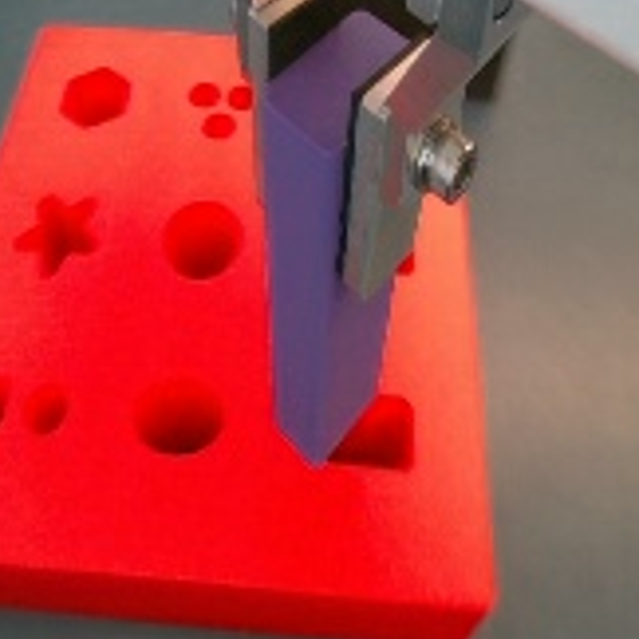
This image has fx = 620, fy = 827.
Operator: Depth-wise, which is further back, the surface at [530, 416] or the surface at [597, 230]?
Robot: the surface at [597, 230]
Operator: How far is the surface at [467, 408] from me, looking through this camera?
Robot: 9.8 inches
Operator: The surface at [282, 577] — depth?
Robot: 8.5 inches
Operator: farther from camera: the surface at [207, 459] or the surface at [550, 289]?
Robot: the surface at [550, 289]
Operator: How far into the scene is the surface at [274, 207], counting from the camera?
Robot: 5.5 inches
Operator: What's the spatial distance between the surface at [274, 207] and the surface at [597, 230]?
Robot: 11.0 inches
